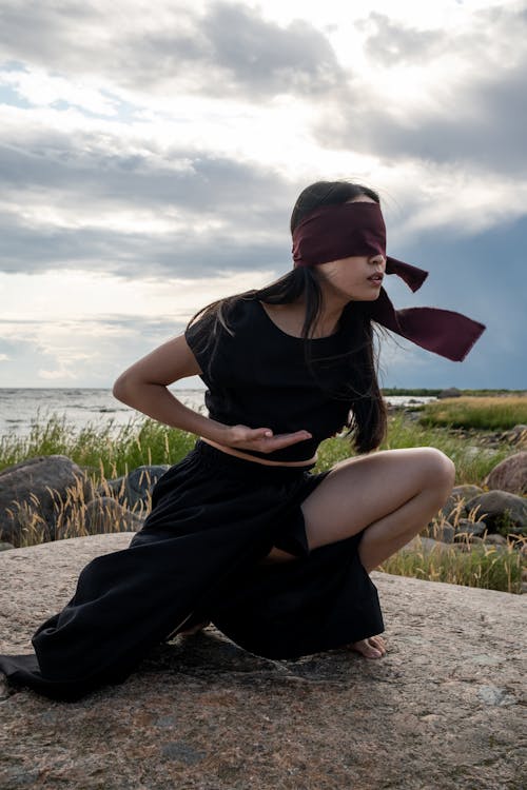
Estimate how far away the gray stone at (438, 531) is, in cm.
674.0
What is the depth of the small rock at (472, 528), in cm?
698.4
